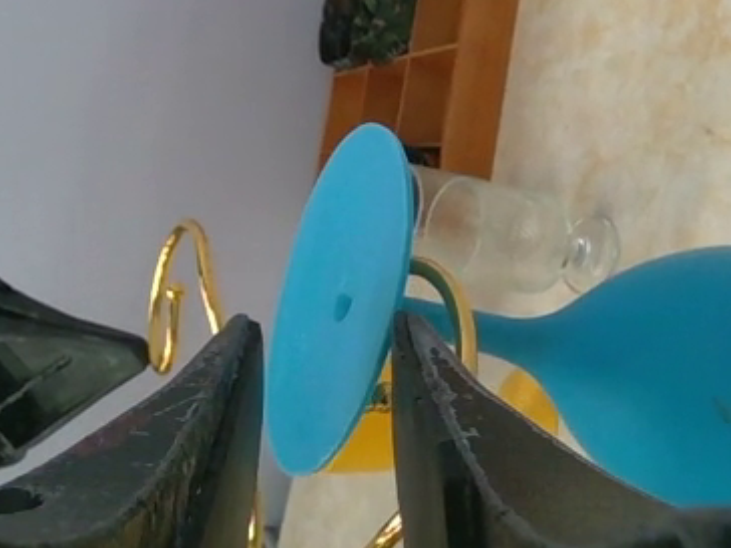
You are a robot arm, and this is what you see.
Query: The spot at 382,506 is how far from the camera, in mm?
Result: It's roughly 811 mm from the lens.
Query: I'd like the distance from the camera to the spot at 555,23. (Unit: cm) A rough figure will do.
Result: Approximately 67 cm.
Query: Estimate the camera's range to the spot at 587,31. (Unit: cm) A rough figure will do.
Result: 64 cm, roughly.
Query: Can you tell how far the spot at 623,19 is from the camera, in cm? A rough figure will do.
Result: Approximately 60 cm.
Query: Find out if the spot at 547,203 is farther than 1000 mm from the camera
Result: Nope
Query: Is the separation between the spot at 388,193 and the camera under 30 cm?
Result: Yep
